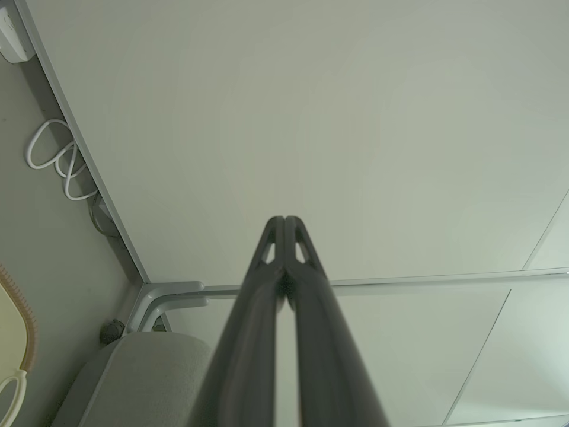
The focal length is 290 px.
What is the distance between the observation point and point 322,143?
635 mm

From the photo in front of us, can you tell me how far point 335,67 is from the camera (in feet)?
1.79

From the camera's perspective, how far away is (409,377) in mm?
1200

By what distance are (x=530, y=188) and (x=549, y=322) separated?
60.5 centimetres

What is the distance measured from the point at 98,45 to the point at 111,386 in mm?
659

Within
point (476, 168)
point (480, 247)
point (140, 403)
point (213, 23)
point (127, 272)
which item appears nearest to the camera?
point (213, 23)

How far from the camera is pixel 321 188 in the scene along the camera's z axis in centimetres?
70.4

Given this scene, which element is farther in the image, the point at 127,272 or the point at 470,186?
the point at 127,272

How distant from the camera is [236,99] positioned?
580 mm

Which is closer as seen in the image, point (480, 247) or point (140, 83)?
point (140, 83)

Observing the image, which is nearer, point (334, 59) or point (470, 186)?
point (334, 59)

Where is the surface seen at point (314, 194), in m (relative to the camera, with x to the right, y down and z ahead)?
(0.074, -0.047, 0.715)

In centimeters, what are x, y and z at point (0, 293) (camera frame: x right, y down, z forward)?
(-36.8, 10.4, 37.0)

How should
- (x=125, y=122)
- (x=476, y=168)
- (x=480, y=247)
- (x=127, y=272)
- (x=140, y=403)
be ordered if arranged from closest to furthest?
(x=140, y=403)
(x=125, y=122)
(x=476, y=168)
(x=480, y=247)
(x=127, y=272)

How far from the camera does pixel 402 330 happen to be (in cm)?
101.4

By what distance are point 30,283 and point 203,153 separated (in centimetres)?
43.3

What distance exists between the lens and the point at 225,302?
967mm

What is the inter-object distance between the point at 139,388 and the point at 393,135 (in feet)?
2.42

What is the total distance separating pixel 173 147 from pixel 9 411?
0.50 m

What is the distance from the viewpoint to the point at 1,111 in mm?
521

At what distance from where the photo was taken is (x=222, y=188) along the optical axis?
70.5 cm

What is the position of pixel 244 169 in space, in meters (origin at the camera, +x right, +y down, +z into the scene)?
(-0.093, -0.102, 0.675)

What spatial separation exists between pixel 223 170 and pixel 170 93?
19.3 cm
